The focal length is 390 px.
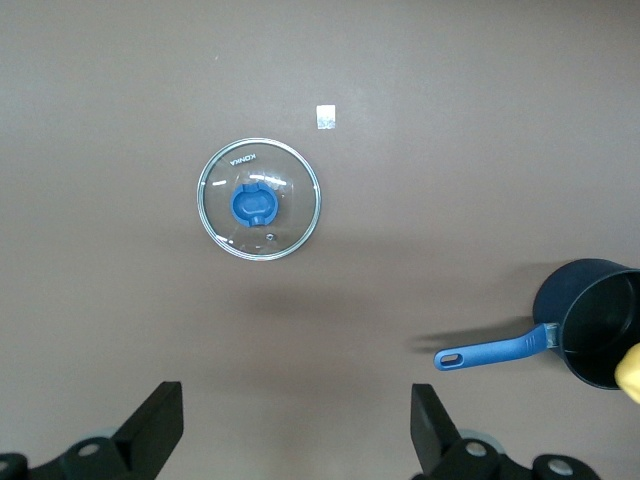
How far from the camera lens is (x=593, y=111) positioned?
1.726ft

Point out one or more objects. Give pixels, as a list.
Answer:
- glass lid [260,198]

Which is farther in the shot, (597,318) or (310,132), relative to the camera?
(597,318)

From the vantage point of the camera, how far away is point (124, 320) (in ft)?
1.91

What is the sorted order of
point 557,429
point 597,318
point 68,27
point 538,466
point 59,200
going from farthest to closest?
point 557,429 → point 597,318 → point 59,200 → point 68,27 → point 538,466

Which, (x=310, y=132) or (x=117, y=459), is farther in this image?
(x=310, y=132)

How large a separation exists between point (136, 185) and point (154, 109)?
0.11 m

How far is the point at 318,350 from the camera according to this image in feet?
1.95

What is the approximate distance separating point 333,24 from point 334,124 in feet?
0.41

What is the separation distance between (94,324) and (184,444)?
0.24 metres

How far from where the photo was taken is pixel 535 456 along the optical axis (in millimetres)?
634

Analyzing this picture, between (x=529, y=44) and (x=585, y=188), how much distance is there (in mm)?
214

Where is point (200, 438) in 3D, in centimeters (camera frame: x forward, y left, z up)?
(62.3, 19.9, -31.5)

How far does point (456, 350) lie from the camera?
1.623 ft

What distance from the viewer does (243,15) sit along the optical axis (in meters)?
0.50

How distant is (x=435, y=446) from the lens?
116mm

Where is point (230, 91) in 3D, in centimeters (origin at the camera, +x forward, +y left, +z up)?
(51.7, 12.4, 20.5)

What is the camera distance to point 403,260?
1.859ft
